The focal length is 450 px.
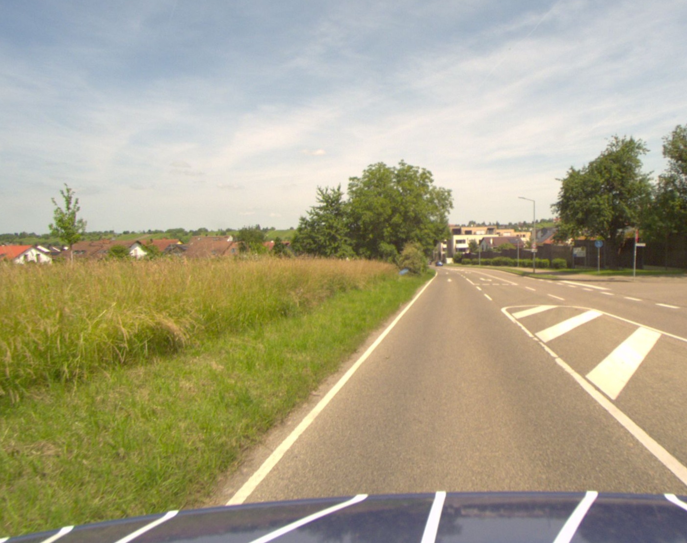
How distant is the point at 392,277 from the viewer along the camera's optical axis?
2887 centimetres

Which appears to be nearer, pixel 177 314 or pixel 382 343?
pixel 177 314

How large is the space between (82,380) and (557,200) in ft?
134

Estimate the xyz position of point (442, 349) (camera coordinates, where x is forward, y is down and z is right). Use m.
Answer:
(8.29, 1.48, 1.93)

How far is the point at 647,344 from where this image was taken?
303 inches

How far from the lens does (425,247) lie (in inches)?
1739

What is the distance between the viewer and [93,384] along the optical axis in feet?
17.2

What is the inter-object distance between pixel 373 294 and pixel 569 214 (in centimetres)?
2710

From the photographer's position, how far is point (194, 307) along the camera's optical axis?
25.9 ft

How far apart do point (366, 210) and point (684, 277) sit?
28500 millimetres

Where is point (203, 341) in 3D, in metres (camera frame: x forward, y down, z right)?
(7.05, 1.01, -1.90)

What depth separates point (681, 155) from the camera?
26.0 meters

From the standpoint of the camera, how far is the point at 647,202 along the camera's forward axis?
96.5ft

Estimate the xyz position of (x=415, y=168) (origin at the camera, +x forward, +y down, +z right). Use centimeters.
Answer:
(4922, -1156, 838)

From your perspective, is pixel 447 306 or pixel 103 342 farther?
pixel 447 306

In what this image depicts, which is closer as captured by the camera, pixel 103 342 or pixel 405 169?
pixel 103 342

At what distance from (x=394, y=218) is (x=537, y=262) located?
22.6 m

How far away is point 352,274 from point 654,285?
2026 centimetres

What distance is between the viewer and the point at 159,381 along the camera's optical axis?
5673mm

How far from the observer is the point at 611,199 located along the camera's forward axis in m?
33.5

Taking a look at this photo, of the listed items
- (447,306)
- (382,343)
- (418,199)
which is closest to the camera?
(382,343)

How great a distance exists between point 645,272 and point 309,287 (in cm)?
3012

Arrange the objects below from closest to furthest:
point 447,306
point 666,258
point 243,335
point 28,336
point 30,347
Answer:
point 28,336 < point 30,347 < point 243,335 < point 447,306 < point 666,258
